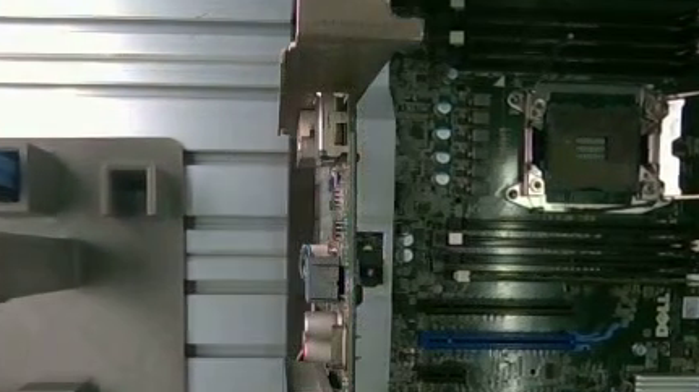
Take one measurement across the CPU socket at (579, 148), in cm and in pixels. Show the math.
Actual span ≈ 8.3 cm
Edges: (522, 147), (659, 150)
Span in the image = √((659 - 522)² + (150 - 147)²) = 137 px
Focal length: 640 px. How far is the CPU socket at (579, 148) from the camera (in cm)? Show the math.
Distance = focal length · actual span / span in the image = 640 · 8.3 / 137 = 38.8 cm
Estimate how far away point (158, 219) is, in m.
0.388
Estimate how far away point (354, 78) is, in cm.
13.7
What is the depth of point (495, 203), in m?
0.379
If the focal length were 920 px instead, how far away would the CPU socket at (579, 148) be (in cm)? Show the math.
Distance = focal length · actual span / span in the image = 920 · 8.3 / 137 = 55.7 cm
